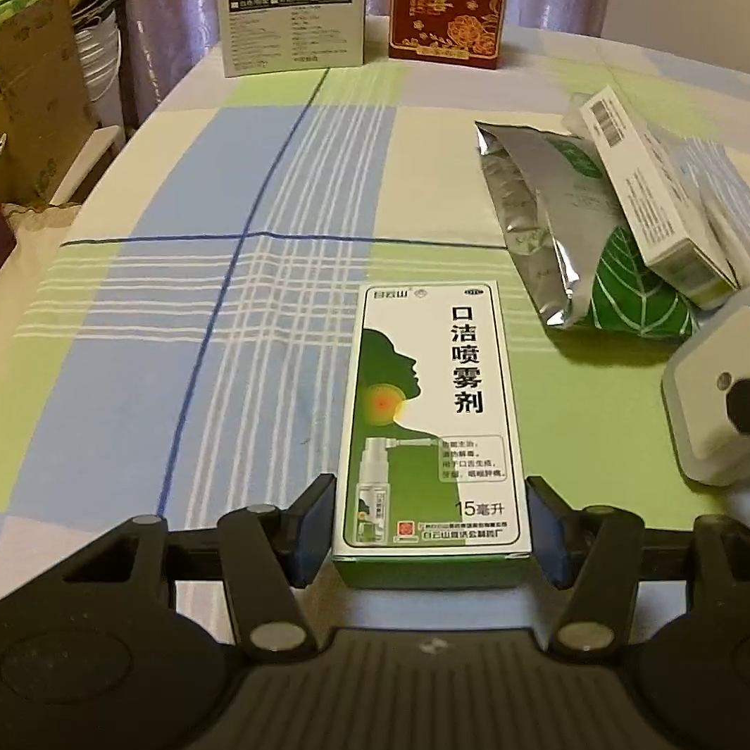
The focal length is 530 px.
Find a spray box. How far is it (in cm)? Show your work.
Location: (433, 424)
Opposite edges: (343, 423), (515, 418)
Size in pixels = √((515 − 343)² + (423 − 418)²) = 172 px
Real size ≈ 5.2 cm
Depth = focal length × real size ÷ size in pixels = 530 × 5.2 ÷ 172 = 16.0 cm
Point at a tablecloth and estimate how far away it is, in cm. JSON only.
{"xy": [218, 304], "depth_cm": 24.0}
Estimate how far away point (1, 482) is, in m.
0.17
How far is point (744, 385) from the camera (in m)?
0.16
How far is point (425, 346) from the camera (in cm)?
17.5
